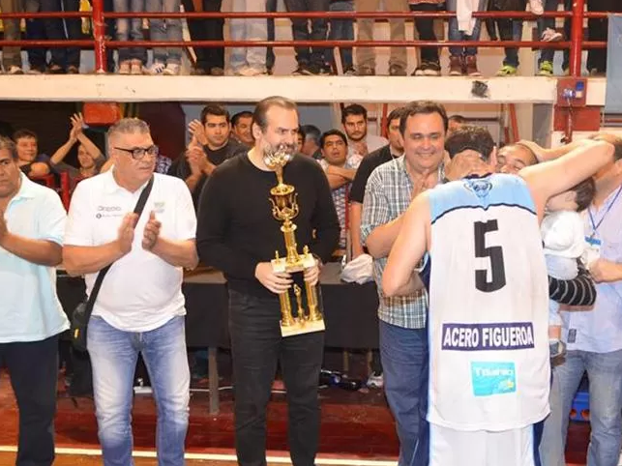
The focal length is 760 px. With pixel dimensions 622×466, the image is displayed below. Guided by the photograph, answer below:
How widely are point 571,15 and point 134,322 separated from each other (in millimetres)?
5805

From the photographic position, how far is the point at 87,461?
15.3ft

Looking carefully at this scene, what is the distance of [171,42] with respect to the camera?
27.3 ft

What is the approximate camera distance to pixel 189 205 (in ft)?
13.0

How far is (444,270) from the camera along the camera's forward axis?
8.21 ft

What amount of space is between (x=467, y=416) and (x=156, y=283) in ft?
6.22

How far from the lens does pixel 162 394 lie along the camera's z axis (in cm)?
396

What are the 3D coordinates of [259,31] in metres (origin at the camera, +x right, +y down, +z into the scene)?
(-0.58, -2.29, 8.72)

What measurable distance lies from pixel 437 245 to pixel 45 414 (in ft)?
9.17

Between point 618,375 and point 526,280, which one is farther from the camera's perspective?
point 618,375

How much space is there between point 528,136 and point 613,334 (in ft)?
25.0

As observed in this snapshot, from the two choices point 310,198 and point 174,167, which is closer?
point 310,198

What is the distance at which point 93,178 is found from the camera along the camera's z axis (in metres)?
3.90

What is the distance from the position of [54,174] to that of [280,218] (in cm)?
495

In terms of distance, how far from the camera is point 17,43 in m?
8.44

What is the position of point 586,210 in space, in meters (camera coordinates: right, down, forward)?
(1.28, -0.11, 3.46)

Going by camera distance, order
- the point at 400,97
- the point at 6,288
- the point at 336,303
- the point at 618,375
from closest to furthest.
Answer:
the point at 618,375
the point at 6,288
the point at 336,303
the point at 400,97

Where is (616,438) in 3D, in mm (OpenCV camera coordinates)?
(1434, 965, 3481)

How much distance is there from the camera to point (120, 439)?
396 cm

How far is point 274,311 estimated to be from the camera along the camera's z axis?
379cm

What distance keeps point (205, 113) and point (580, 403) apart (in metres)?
3.67

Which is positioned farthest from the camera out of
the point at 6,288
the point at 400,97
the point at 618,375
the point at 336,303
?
the point at 400,97

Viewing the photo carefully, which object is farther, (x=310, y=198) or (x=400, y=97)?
(x=400, y=97)
